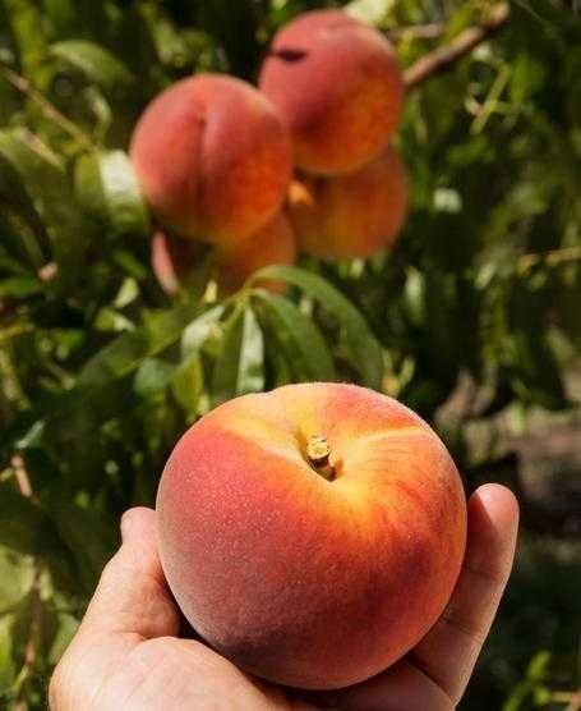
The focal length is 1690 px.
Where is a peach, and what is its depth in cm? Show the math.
Pixel: (310, 532)
Edges: (157, 501), (461, 560)
Apparent size = √((461 - 157)² + (560 - 501)²) = 310 px
Real size ≈ 8.9 cm
Depth = focal length × real size / apparent size = 1690 × 8.9 / 310 = 48.5 cm
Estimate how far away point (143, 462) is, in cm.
65.6
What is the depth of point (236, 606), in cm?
48.5
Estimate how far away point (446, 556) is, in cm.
49.0
